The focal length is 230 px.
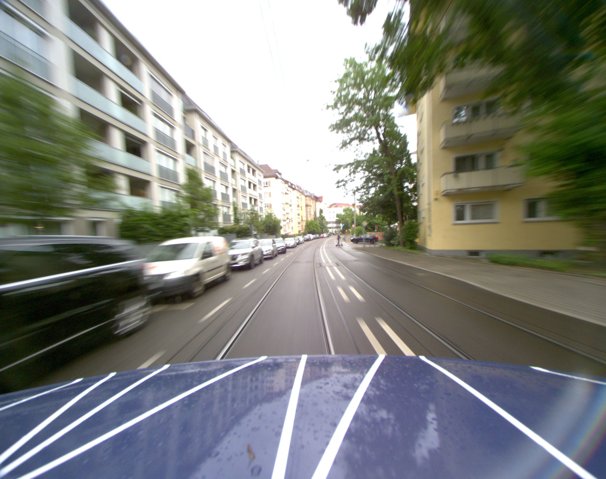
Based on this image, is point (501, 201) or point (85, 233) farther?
point (501, 201)

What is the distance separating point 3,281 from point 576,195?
44.6 feet

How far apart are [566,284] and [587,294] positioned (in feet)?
3.66

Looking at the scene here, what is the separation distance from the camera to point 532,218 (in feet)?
42.6

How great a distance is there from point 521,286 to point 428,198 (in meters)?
11.4

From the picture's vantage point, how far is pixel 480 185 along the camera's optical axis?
41.2 feet

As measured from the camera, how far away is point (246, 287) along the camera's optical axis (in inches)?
325

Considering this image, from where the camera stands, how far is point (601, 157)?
634 cm

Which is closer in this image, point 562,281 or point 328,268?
point 562,281

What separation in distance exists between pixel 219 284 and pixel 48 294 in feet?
21.3

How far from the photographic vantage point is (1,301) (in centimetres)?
288

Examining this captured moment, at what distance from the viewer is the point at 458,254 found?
14326mm

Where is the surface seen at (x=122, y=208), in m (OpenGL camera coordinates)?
(-10.08, 1.71, -12.89)

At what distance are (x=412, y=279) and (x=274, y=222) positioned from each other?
1363 inches

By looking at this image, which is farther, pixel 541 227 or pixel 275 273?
pixel 541 227

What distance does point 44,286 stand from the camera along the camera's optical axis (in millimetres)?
2848

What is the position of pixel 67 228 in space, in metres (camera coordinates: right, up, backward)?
(-11.35, 0.52, -11.17)

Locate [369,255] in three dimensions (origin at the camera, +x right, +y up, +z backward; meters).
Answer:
(5.53, -1.34, -19.14)

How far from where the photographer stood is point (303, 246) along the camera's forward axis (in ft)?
112

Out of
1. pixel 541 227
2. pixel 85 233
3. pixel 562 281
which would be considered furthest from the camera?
pixel 541 227

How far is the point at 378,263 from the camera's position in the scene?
14.1 metres

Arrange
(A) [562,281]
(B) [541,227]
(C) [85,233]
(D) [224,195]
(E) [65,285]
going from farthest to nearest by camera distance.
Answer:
(D) [224,195], (B) [541,227], (C) [85,233], (A) [562,281], (E) [65,285]

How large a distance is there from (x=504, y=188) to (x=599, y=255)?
6.19 m
